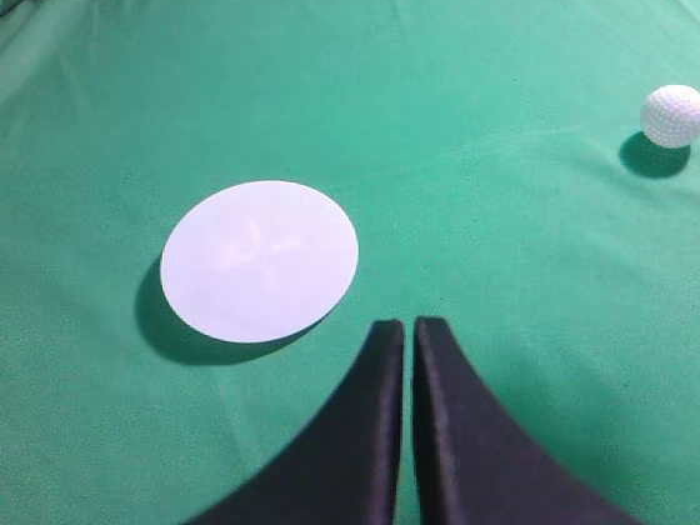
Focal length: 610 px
### Find the true width of the plate near [259, 260]. [inches] Answer in JSON.
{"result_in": 4.7}

